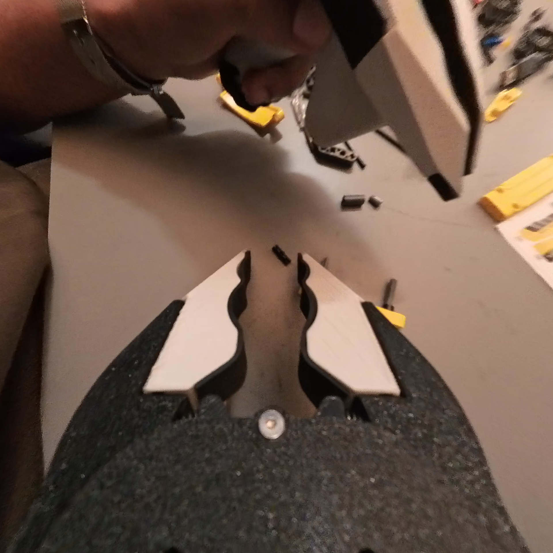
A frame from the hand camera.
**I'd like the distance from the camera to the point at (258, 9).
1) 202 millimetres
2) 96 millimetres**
2) 96 millimetres

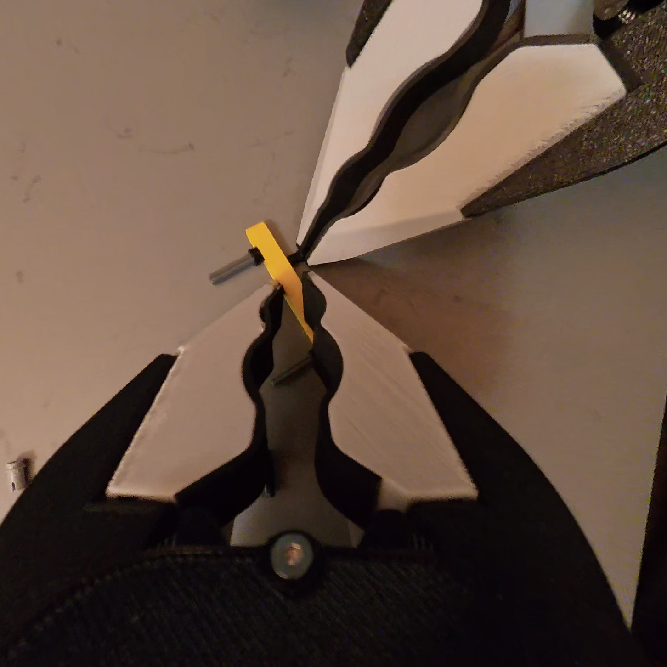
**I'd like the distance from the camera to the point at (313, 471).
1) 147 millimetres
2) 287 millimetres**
1) 147 millimetres

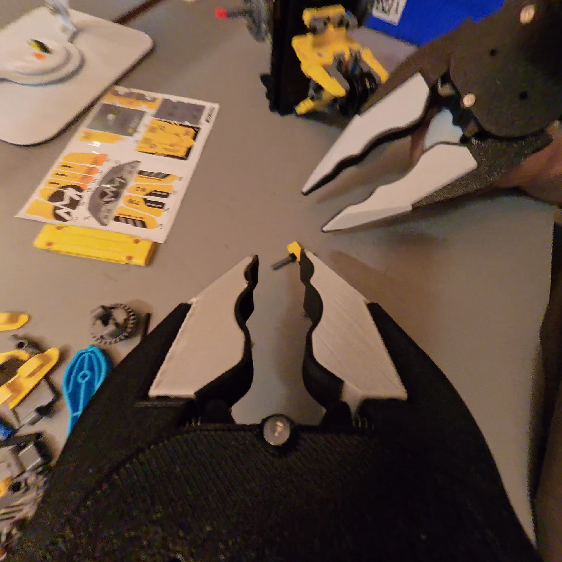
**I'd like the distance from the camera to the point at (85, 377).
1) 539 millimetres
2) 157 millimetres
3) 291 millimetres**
2) 157 millimetres

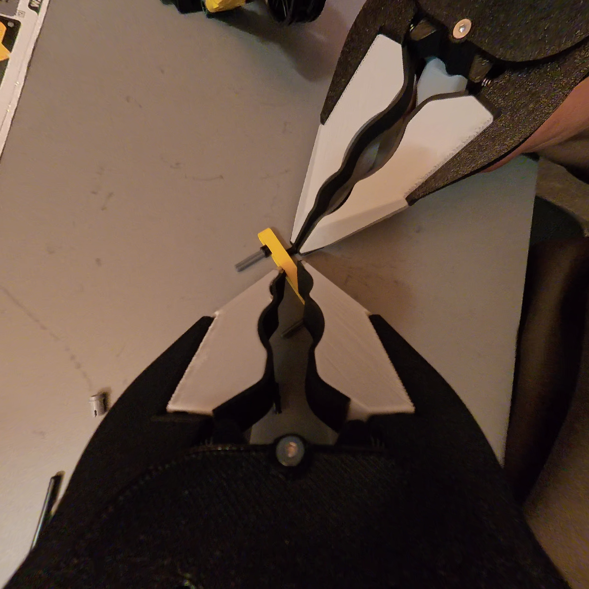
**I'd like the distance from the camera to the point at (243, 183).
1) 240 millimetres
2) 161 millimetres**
2) 161 millimetres

